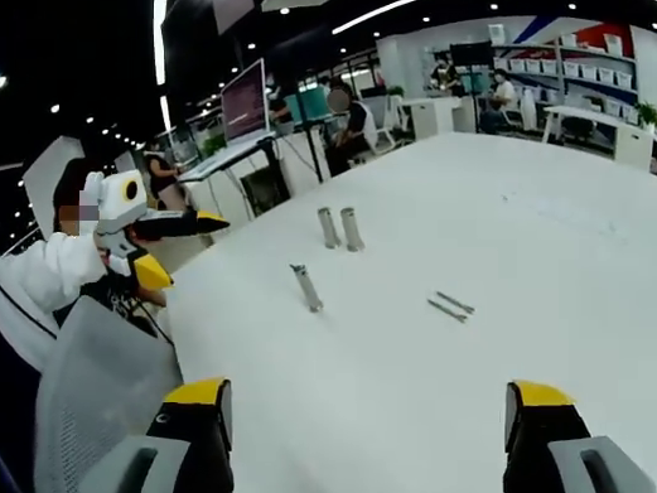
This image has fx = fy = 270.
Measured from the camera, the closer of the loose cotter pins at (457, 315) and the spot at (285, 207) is the loose cotter pins at (457, 315).
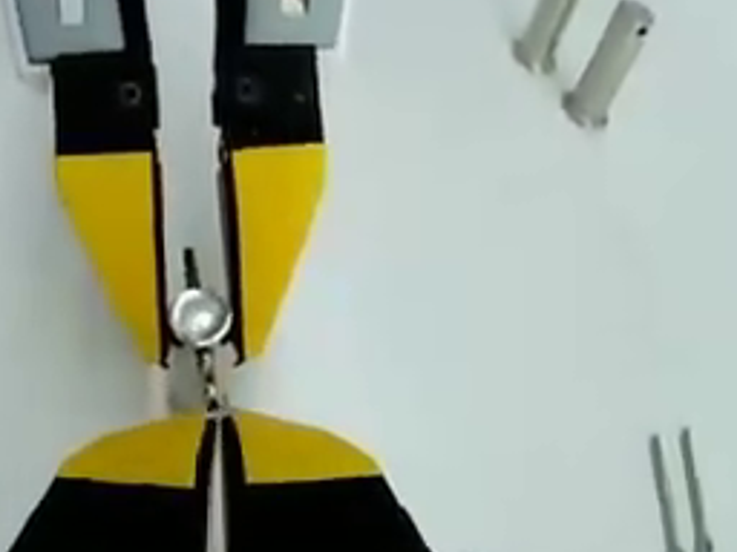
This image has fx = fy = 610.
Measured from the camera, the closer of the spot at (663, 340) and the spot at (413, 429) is the spot at (413, 429).
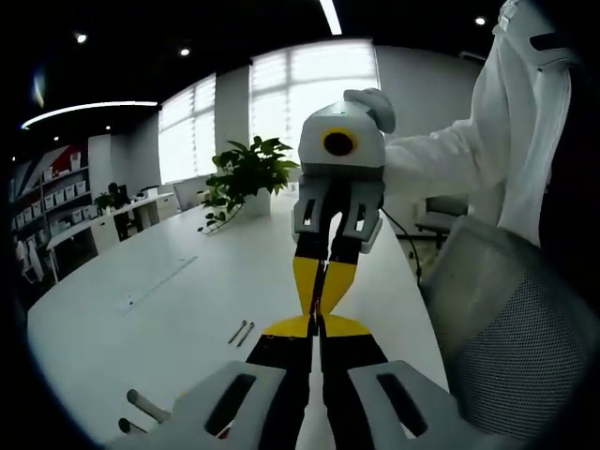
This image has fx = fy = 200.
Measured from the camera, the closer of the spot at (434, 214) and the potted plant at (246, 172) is the potted plant at (246, 172).
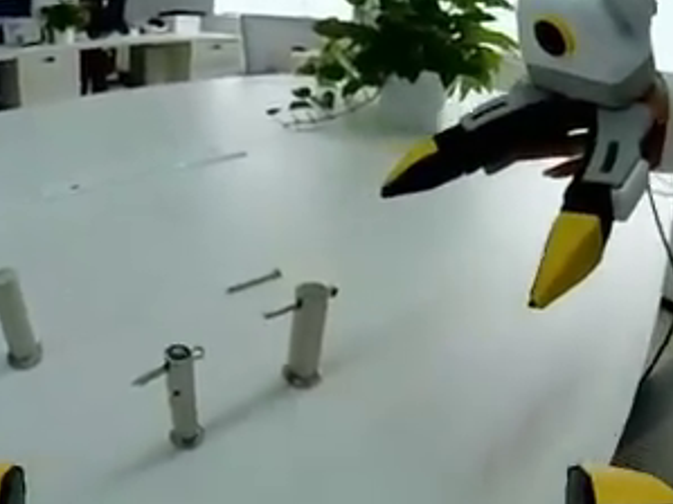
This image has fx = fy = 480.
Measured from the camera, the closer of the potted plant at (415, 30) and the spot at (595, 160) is the spot at (595, 160).
